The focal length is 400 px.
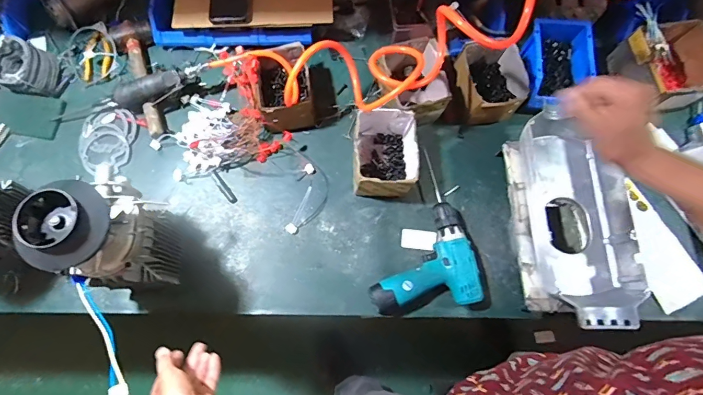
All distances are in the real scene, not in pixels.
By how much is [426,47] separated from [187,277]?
2.102 feet

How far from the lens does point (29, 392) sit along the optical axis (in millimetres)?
1298

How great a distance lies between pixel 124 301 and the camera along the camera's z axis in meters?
0.727

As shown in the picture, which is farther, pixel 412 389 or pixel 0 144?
pixel 412 389

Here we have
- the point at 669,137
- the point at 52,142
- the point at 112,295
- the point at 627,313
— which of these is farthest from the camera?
the point at 669,137

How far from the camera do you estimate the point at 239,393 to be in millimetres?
1365

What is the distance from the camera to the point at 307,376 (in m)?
1.338

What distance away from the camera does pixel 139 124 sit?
0.819m

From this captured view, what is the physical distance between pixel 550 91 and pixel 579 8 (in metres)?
0.170

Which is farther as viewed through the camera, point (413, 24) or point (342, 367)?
point (342, 367)

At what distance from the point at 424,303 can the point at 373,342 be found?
64.1 centimetres

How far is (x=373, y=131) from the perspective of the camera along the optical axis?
0.846 m

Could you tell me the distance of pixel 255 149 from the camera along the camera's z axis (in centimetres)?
80.1

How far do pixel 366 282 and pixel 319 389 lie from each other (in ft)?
2.473

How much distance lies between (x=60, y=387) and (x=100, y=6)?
1.250 meters

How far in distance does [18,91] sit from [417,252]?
2.912 feet

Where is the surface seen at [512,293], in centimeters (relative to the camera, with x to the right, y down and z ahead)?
(29.7, 17.8, 77.7)

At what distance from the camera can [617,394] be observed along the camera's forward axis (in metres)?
0.259

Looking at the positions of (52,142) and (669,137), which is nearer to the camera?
(52,142)

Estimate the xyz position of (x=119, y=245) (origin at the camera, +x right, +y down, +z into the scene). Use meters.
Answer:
(-0.325, 0.067, 0.543)

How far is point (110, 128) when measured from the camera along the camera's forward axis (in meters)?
0.811

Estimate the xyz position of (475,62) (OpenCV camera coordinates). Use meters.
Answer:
(0.265, -0.290, 0.887)

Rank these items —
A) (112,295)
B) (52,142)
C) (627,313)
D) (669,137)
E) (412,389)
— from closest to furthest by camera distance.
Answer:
1. (627,313)
2. (112,295)
3. (52,142)
4. (669,137)
5. (412,389)
